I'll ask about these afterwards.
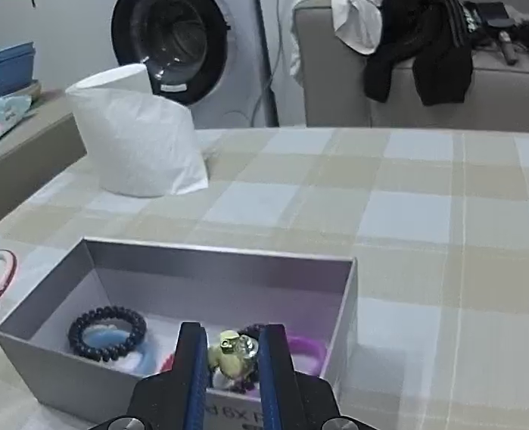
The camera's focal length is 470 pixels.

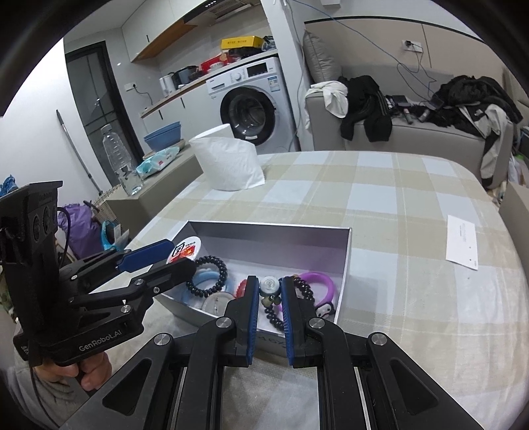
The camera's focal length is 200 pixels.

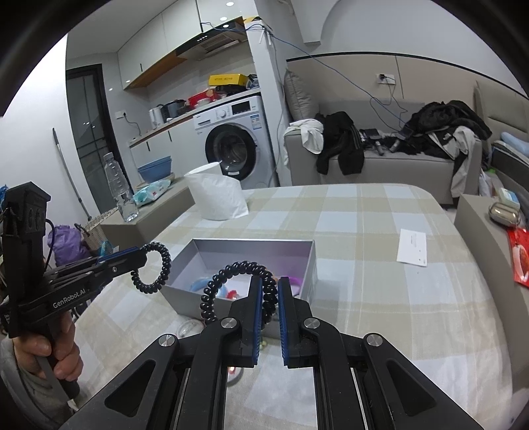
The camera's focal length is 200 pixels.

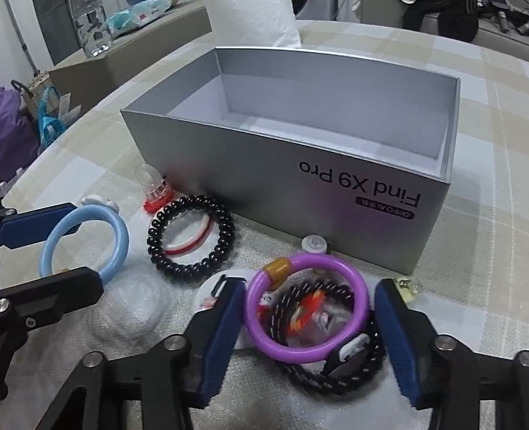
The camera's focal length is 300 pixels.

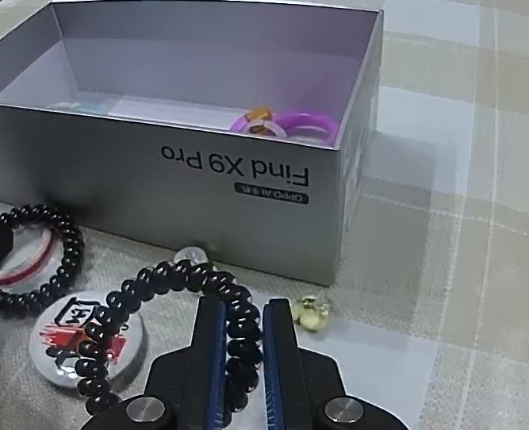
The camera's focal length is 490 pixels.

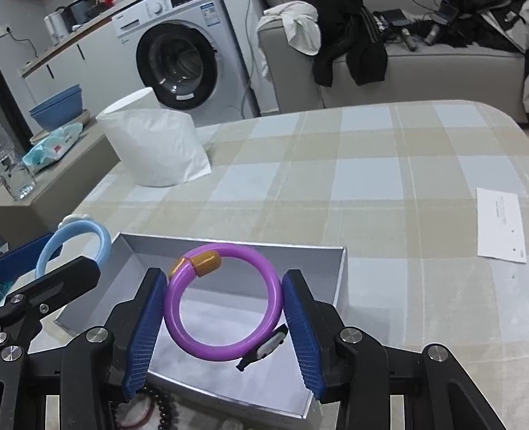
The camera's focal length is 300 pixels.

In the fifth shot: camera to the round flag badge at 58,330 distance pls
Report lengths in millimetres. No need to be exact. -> around 161 mm
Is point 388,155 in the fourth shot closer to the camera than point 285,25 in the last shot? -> yes
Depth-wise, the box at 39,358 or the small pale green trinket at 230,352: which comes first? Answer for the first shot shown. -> the small pale green trinket
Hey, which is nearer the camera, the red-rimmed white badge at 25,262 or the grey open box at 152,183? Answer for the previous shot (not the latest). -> the grey open box
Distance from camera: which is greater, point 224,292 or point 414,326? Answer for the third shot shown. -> point 224,292
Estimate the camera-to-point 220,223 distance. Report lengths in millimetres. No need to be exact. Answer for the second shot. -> around 210 mm
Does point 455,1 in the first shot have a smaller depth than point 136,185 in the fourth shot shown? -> no
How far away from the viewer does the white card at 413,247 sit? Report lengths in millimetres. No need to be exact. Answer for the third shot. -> around 261 mm
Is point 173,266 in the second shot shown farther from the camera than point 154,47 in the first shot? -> no
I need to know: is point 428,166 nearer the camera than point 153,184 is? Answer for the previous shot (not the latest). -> no
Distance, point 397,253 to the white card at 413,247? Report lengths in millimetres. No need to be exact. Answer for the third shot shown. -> around 33 mm
